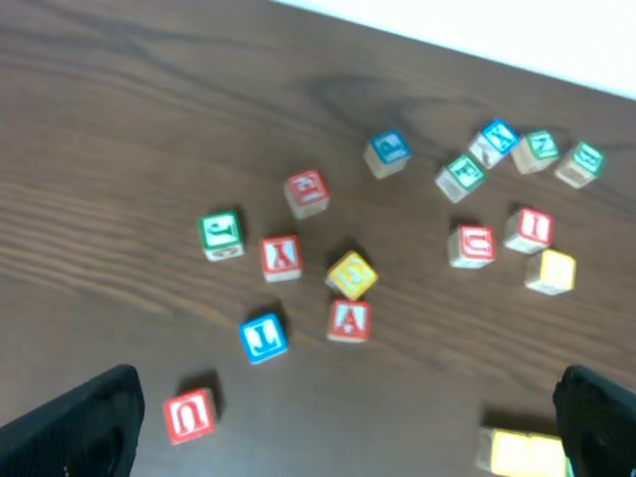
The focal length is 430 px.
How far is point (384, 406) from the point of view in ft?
1.174

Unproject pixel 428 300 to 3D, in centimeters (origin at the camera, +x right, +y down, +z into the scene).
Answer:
(10.2, 5.6, 38.8)

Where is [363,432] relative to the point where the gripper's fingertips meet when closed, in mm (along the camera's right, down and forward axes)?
(33, 125, 255)

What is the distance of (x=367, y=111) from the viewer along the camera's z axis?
443 millimetres

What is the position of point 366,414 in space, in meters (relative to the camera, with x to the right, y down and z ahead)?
(0.041, 0.146, 0.355)

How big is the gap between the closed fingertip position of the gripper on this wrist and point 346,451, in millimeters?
286

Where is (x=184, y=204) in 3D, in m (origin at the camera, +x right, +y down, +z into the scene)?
(-0.119, -0.031, 0.397)

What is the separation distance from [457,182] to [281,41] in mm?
240

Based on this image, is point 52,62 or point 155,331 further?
point 52,62

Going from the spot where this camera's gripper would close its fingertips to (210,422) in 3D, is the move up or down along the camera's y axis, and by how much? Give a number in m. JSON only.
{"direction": "down", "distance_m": 0.099}

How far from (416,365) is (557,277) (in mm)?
149

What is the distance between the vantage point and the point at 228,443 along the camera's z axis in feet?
1.118

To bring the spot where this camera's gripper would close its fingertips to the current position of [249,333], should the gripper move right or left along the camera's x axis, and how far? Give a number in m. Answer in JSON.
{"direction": "left", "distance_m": 0.057}

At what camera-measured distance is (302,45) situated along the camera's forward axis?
0.462 meters

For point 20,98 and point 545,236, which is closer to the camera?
point 545,236

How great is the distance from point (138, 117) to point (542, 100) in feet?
1.405

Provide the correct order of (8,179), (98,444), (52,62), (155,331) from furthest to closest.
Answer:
(52,62) → (8,179) → (155,331) → (98,444)

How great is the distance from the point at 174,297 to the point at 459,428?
266 mm

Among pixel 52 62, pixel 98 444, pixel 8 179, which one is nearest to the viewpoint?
pixel 98 444

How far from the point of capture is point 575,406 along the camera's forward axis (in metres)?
0.085

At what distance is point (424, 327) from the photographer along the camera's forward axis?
380mm

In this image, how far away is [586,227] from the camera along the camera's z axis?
1.390ft

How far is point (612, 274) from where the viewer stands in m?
0.410

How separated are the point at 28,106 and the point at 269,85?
0.224 m

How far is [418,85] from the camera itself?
0.459 meters

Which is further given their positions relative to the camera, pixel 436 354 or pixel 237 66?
pixel 237 66

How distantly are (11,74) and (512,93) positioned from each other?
0.509 metres
